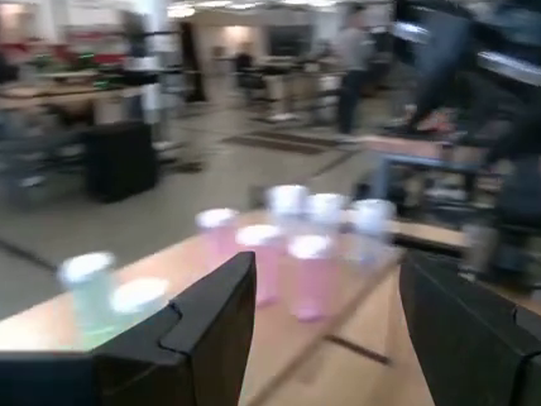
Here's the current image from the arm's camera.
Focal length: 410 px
depth of the pink bottle near column 311, row 248: 30.5 centimetres
fingertip-to-pink bottle near column 311, row 248 lateral offset: left: 0.1 centimetres
